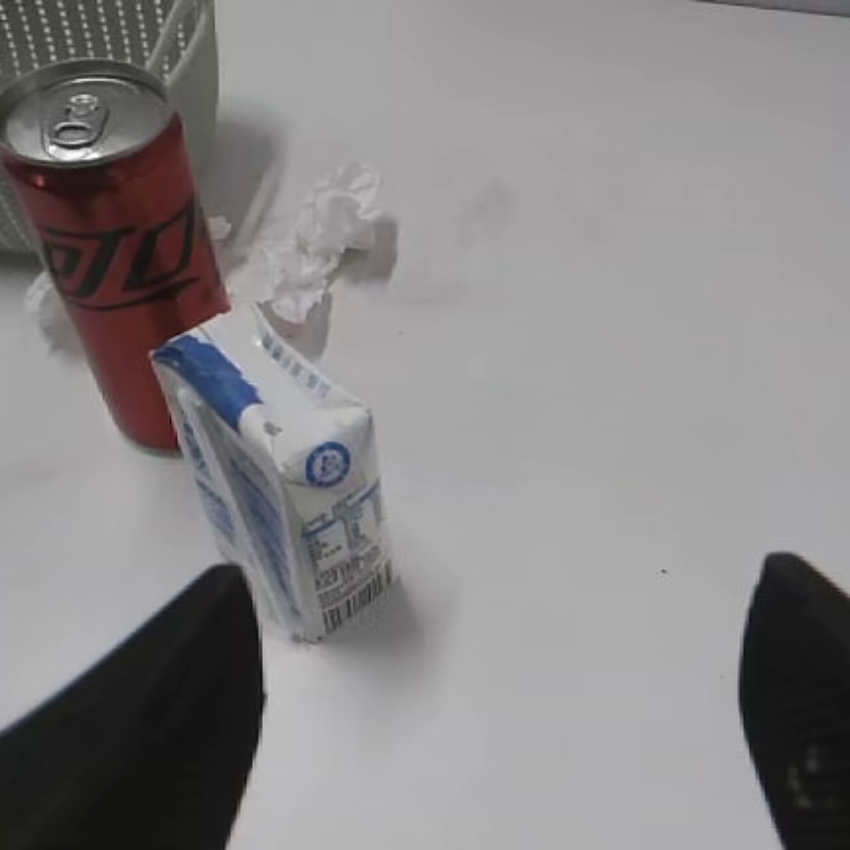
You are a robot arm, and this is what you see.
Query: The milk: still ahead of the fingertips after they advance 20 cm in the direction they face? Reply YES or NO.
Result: NO
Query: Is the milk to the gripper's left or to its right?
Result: left
